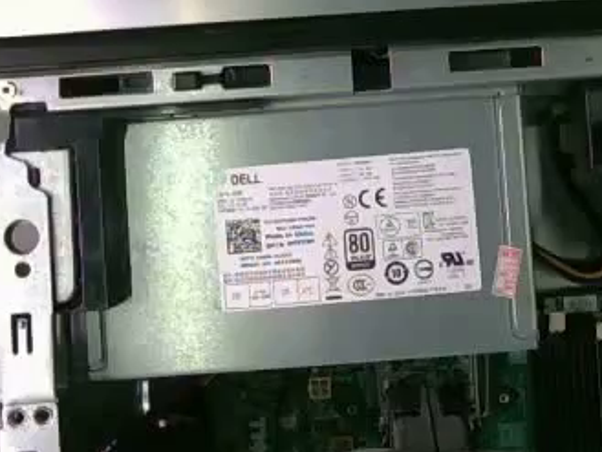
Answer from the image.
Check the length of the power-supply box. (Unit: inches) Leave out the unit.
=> 5
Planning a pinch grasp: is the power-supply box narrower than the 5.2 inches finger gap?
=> Yes.
